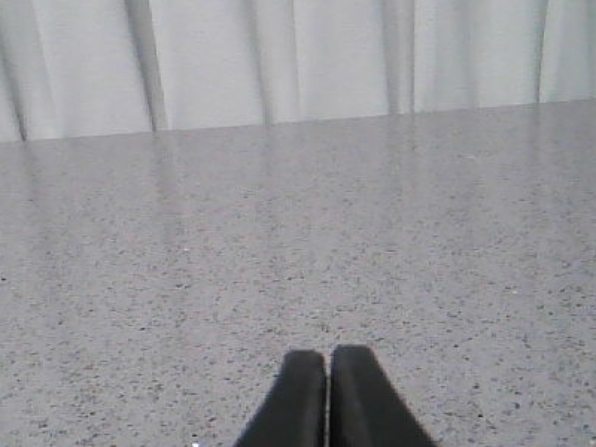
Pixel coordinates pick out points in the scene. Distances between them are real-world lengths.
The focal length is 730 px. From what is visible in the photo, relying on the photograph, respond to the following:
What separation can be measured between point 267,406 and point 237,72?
0.670 metres

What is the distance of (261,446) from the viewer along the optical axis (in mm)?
87

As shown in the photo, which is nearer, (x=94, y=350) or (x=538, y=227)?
(x=94, y=350)

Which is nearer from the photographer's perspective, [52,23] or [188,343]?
[188,343]

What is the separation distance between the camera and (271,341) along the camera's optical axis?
362 mm

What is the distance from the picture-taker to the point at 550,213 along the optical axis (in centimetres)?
48.5

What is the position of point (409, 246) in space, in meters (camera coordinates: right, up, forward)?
(0.069, -0.014, 0.454)

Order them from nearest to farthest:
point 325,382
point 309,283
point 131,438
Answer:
point 325,382 → point 131,438 → point 309,283

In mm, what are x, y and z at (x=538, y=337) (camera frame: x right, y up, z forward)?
(114, -54, 345)

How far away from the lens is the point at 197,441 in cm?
29.8

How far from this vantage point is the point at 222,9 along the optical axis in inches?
28.29

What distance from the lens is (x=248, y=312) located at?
1.286ft

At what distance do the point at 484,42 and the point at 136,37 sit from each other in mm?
347

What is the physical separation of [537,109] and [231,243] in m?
0.393

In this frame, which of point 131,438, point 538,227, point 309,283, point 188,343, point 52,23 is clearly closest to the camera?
point 131,438

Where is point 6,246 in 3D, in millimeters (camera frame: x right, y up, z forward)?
(-197, -16, 508)

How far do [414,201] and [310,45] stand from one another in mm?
271

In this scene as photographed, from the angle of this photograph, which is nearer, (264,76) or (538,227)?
(538,227)

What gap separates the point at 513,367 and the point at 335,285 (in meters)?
0.120

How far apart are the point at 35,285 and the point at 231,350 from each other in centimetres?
15.5

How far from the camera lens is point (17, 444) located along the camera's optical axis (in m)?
0.307

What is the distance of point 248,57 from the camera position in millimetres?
739

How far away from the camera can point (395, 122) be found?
722mm
